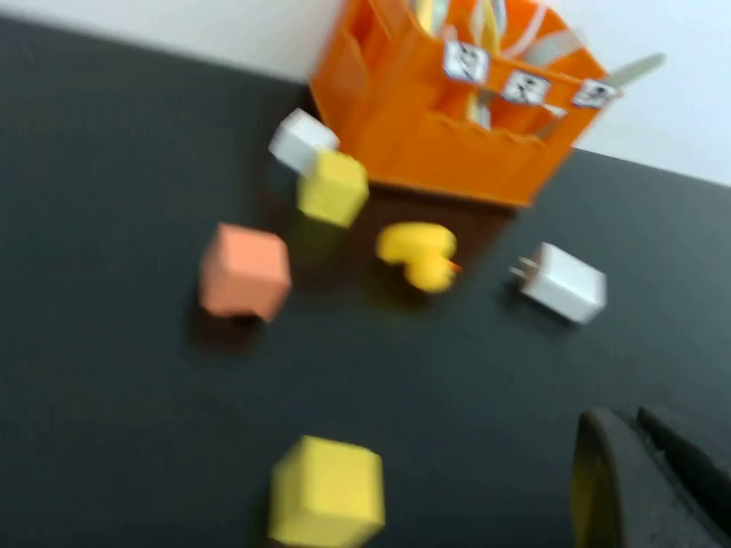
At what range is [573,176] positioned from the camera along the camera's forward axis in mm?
763

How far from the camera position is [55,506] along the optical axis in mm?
290

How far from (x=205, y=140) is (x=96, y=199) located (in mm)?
112

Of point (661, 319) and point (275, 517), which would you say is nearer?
point (275, 517)

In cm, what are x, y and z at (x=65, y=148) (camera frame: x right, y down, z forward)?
(-18.4, -8.4, 43.4)

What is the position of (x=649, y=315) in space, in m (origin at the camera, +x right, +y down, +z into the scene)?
(0.262, 0.030, 0.631)

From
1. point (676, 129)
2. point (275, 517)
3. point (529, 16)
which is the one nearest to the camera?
point (275, 517)

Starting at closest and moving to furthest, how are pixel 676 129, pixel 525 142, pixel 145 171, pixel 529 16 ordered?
pixel 145 171, pixel 525 142, pixel 529 16, pixel 676 129

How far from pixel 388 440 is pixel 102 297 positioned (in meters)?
0.18

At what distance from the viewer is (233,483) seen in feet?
1.09

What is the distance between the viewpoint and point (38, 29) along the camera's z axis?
506mm

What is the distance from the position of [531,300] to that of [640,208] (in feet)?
0.99

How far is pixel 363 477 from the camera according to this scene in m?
0.33

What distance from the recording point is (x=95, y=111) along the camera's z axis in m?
0.47

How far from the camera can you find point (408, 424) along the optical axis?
41.2 cm

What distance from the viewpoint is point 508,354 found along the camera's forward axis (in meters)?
0.50

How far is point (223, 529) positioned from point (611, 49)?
623 mm

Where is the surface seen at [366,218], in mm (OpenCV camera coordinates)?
(4, -50, 532)

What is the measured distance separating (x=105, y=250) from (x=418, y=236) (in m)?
0.21

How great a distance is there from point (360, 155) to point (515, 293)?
167mm

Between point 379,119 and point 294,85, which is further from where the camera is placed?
point 294,85

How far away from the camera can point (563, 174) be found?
2.477 ft

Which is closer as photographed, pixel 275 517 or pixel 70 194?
pixel 275 517
